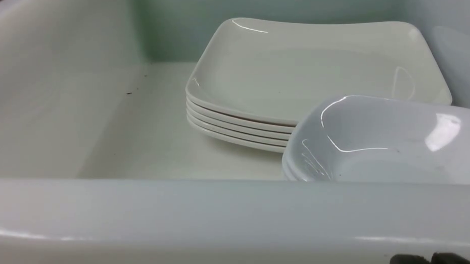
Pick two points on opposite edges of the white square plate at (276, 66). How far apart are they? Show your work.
True size: about 23.4 cm
Opposite edges: (194, 70), (441, 75)
Apparent size = sqrt((441 - 194)^2 + (75 - 70)^2) = 247 px
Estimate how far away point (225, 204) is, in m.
0.139
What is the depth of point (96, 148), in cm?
44.4
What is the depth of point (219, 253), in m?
0.130
